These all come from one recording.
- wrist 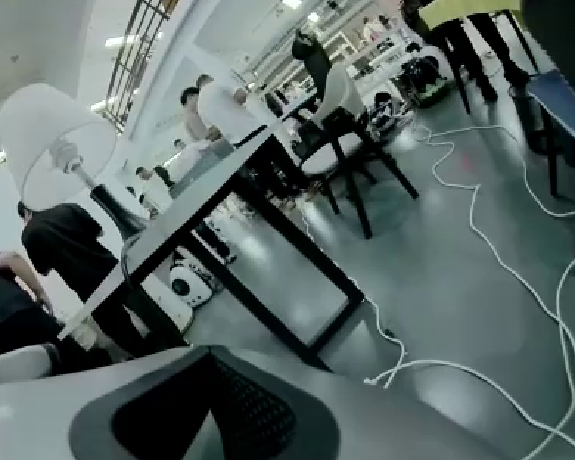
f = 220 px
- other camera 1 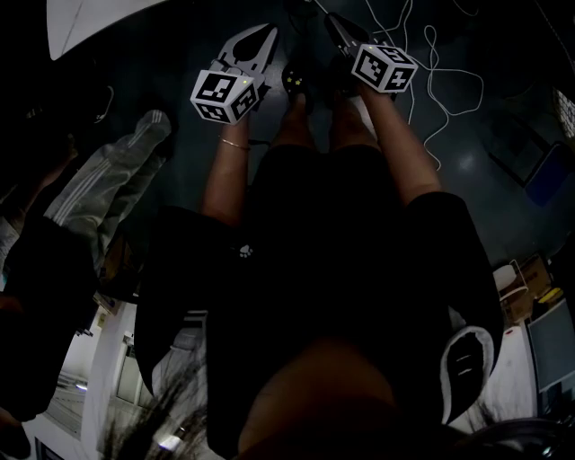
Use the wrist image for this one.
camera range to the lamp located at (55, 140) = 0.6 feet
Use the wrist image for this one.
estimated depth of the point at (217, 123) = 5.7 feet
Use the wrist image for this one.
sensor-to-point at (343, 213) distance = 5.1 feet
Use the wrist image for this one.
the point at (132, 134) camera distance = 11.8 feet
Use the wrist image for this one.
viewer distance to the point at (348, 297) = 2.9 feet
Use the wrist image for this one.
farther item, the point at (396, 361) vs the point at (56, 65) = the point at (56, 65)
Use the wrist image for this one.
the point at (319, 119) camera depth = 4.5 feet
